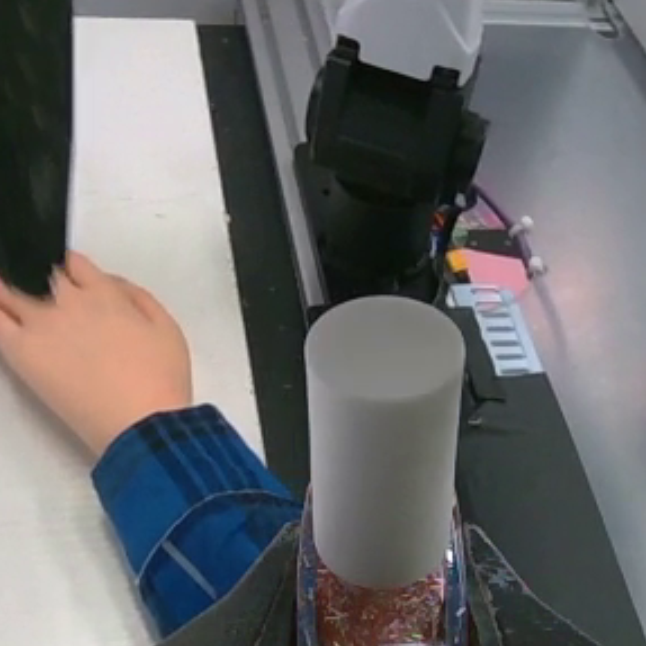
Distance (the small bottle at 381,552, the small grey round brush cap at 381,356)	1 in
